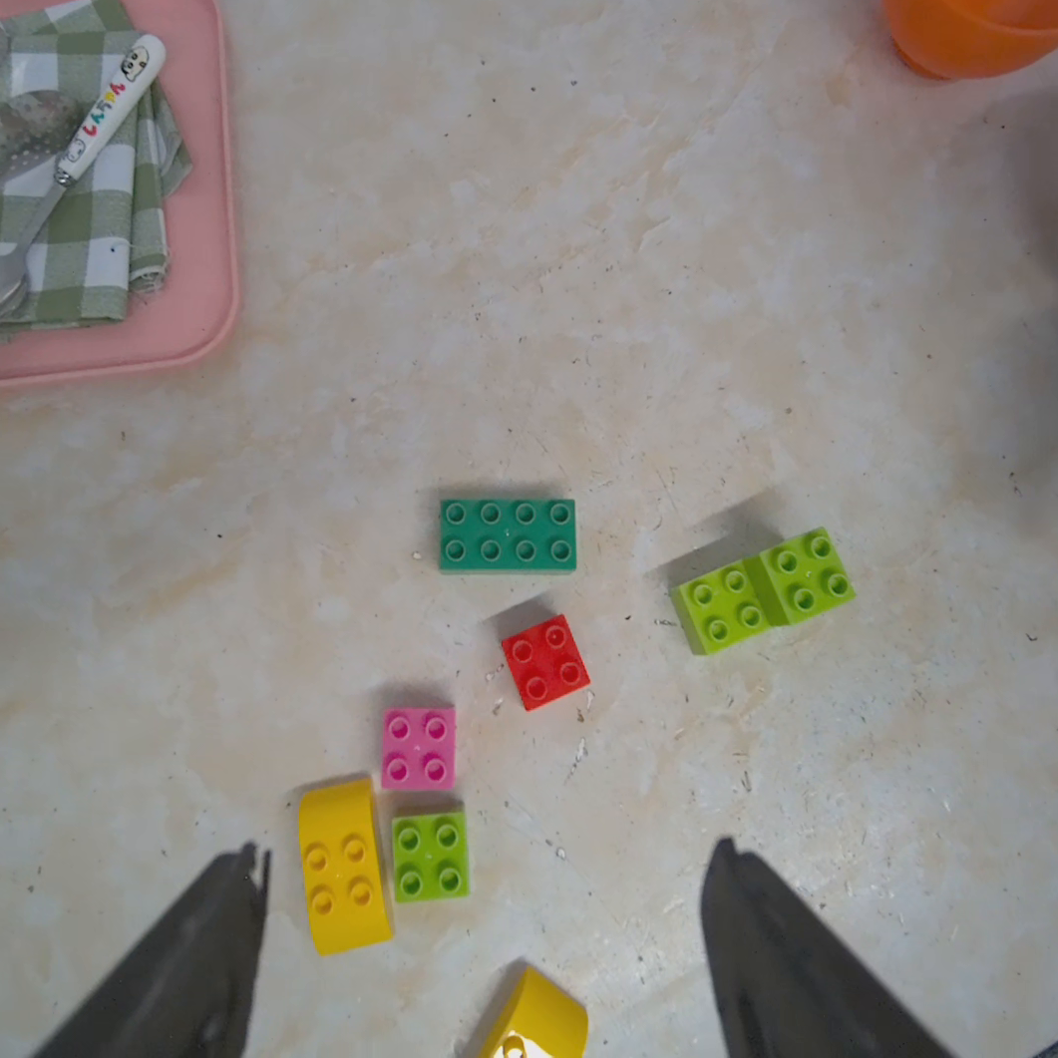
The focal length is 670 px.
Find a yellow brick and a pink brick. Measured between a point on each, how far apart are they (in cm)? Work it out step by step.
Yellow brick: at (335, 811), depth ≈ 28.5 cm
Pink brick: at (421, 731), depth ≈ 28.9 cm
Offset in the image plane ≈ 4.8 cm
Depth offset = 28.9 - 28.5 = 0.4 cm
Total distance = √(offset in the image plane² + depth offset²) = √(4.8² + 0.4²) = 4.8 cm
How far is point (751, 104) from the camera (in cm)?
36.2
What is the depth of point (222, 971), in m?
0.079
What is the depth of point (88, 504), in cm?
32.1
